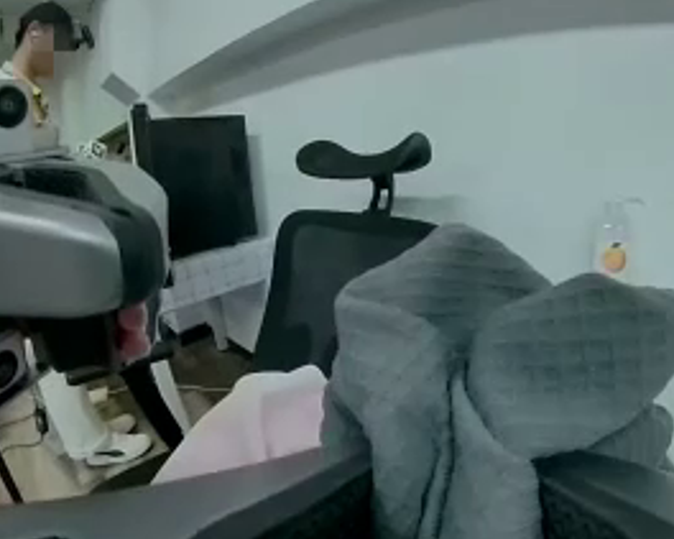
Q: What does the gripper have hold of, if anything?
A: It seems to have a grey, grid-textured cloth between its dark jaws.
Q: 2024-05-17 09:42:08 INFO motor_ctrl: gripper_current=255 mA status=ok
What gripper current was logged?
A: 255 mA
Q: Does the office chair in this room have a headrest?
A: Yes, the chair has a black headrest.
Q: the dark monitor at (202, 182) or the spot at pixel (654, 34) nearer to camera
A: The nearer one is the spot at pixel (654, 34).
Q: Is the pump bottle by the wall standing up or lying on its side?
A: Standing upright
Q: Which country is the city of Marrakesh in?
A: Morocco
